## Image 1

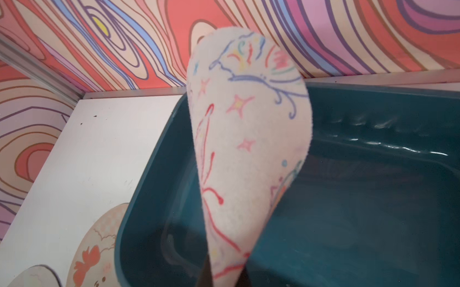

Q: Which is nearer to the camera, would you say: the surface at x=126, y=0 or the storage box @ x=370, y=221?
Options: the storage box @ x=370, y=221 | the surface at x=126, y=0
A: the storage box @ x=370, y=221
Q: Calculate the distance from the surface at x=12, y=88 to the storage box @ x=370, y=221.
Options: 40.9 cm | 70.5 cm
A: 70.5 cm
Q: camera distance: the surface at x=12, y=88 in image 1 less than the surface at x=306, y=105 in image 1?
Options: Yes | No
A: No
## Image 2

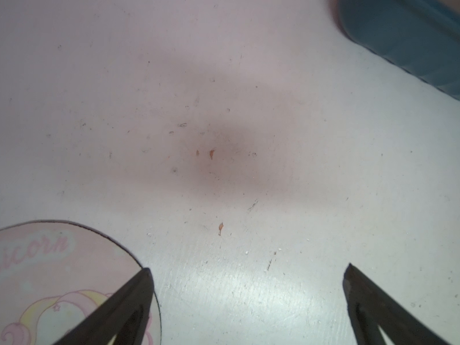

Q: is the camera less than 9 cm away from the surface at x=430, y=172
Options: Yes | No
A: No
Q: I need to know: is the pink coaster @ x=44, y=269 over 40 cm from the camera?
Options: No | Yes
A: No
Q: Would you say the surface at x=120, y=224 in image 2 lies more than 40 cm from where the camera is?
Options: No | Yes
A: No
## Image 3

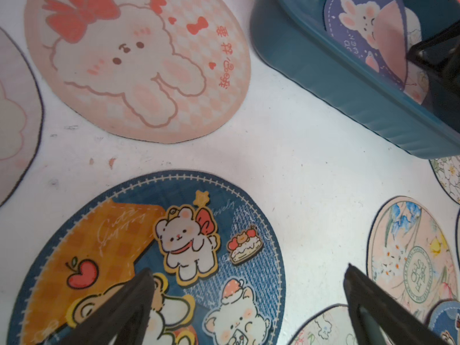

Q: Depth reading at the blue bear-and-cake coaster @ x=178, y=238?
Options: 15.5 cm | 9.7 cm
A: 15.5 cm
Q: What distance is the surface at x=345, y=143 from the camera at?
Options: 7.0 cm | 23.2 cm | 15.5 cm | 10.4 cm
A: 23.2 cm
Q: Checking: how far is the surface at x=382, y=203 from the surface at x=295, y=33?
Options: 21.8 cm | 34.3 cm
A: 21.8 cm
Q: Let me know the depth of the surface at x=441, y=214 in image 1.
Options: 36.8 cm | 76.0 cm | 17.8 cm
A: 17.8 cm
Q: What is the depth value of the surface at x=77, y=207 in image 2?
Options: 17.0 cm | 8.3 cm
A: 17.0 cm
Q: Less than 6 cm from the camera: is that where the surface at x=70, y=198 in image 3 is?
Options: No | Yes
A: No
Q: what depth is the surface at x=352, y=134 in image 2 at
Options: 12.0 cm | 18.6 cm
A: 18.6 cm
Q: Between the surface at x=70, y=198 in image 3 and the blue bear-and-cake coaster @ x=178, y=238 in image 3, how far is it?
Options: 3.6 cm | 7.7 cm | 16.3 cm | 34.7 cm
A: 7.7 cm
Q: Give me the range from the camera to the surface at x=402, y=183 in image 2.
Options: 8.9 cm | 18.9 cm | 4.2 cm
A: 18.9 cm
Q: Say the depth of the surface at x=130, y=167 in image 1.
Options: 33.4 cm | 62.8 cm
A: 33.4 cm
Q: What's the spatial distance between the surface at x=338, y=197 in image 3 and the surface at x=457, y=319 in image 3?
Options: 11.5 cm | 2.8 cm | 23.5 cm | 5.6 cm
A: 23.5 cm
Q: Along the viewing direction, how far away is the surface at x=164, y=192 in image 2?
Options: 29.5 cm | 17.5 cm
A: 17.5 cm
